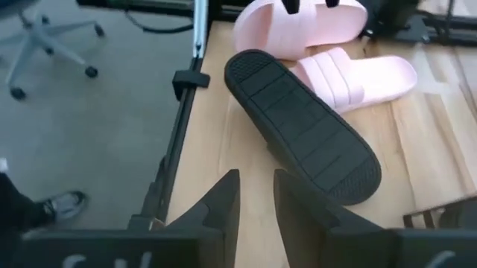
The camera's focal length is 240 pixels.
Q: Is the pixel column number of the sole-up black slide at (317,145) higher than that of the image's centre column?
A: yes
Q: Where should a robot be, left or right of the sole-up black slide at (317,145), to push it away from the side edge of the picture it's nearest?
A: right
